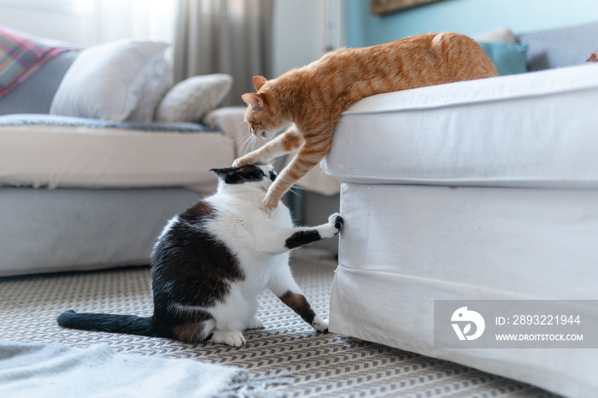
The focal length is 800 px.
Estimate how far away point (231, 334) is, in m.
1.692
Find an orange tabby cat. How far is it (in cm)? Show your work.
Pixel: (343, 89)
Edge pixels: (233, 163), (469, 38)
Apparent size = √((469 − 233)² + (163 − 38)²) = 267 px
Real size ≈ 57.5 cm
Distance = focal length × real size ÷ apparent size = 800 × 57.5 ÷ 267 = 172.3 cm
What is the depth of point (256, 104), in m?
1.791
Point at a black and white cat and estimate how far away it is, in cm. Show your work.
Pixel: (219, 265)
Edge pixels: (66, 326), (335, 213)
Apparent size = √((335 − 66)² + (326 − 213)²) = 292 px
Real size ≈ 62.0 cm
Distance = focal length × real size ÷ apparent size = 800 × 62.0 ÷ 292 = 169.9 cm
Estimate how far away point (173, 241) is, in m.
1.719
